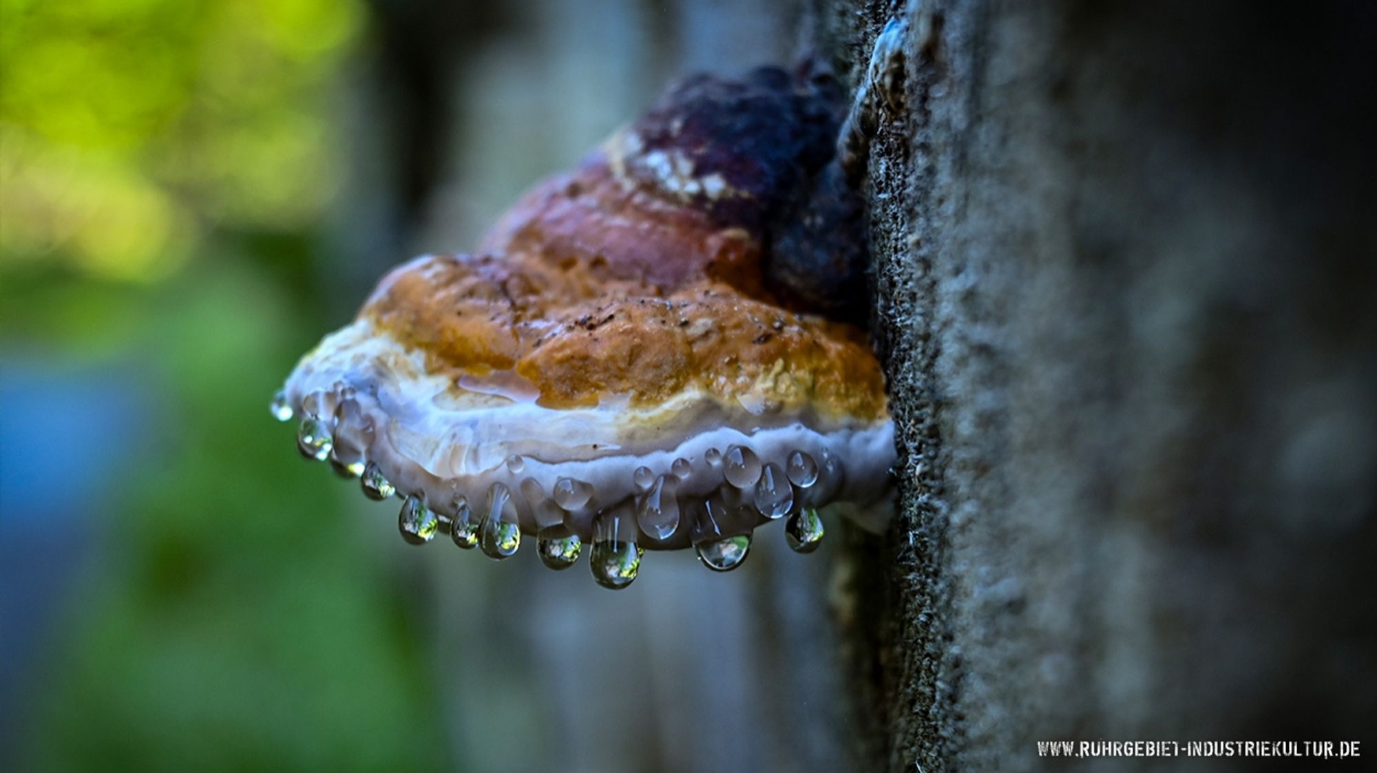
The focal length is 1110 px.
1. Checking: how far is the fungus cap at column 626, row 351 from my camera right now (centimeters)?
11.4 cm
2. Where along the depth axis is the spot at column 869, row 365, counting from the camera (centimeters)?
12.3 cm
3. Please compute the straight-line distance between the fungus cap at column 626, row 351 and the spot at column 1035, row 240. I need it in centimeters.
4.4 cm
